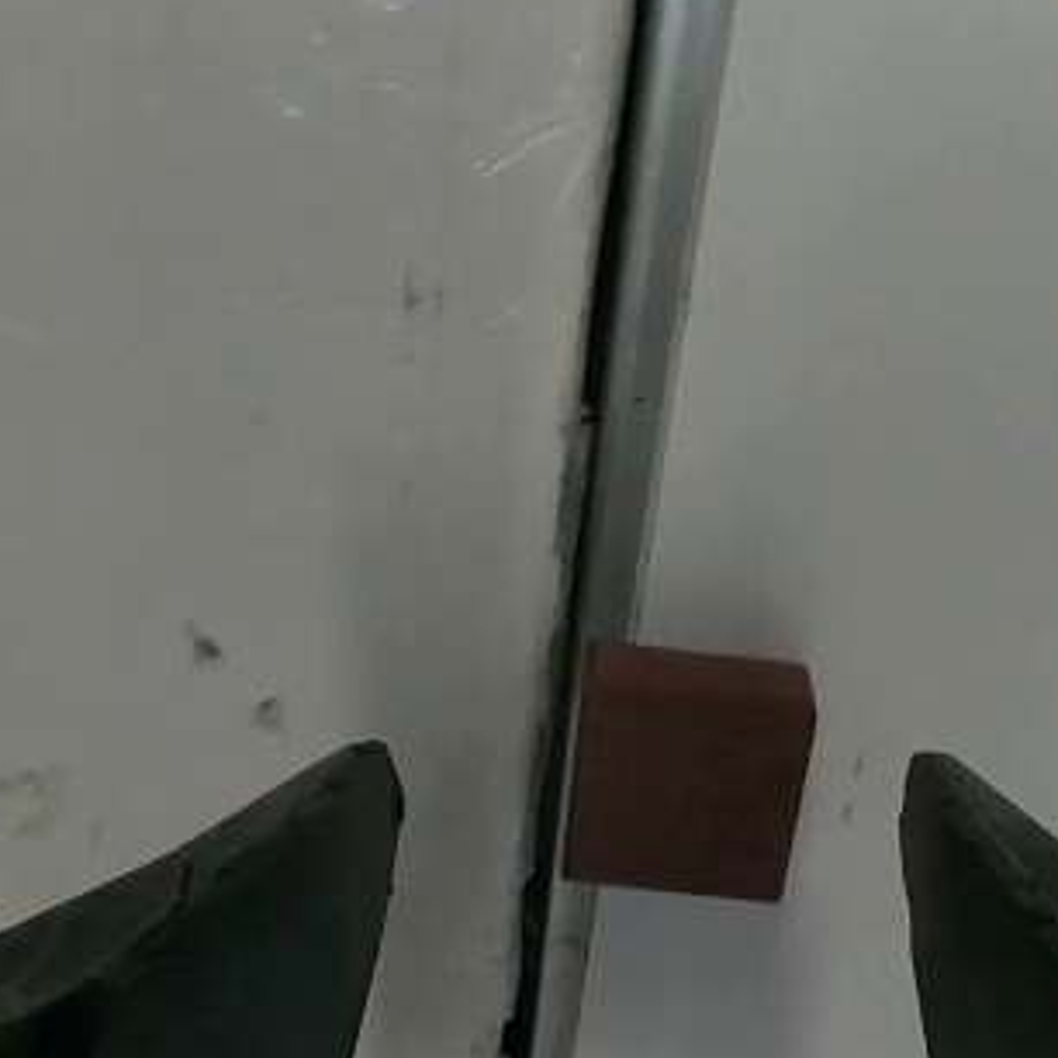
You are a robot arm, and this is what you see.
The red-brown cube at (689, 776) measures 3.0 cm across.
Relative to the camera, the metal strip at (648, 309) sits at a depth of 16.3 cm.
